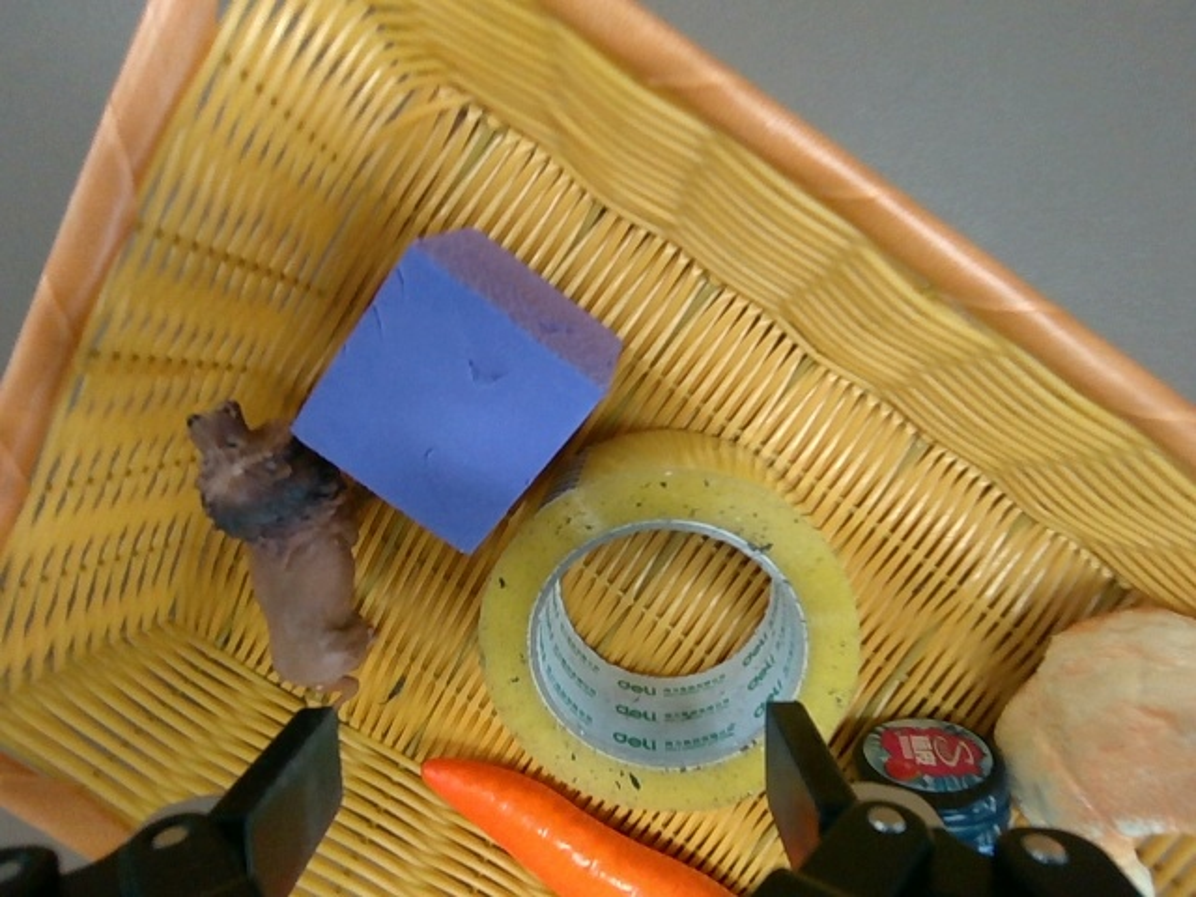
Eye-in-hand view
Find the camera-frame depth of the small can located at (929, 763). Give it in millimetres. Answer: Looks like 232 mm.
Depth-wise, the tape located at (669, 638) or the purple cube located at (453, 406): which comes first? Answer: Closer: the purple cube
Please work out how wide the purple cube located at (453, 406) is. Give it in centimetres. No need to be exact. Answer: 6 cm wide.
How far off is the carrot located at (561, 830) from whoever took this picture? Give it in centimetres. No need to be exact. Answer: Depth: 26 cm.
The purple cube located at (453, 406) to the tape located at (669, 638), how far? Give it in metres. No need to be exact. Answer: That's roughly 0.12 m.
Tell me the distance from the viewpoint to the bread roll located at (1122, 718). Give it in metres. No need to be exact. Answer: About 0.20 m from the camera.
